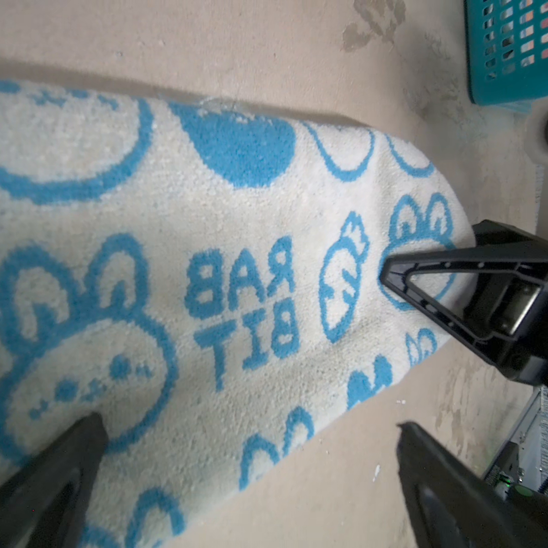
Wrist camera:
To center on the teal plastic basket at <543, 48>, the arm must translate right.
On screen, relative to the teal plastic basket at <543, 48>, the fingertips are lower.
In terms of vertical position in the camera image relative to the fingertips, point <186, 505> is further down.
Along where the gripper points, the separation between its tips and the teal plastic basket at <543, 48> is 23.5 cm.
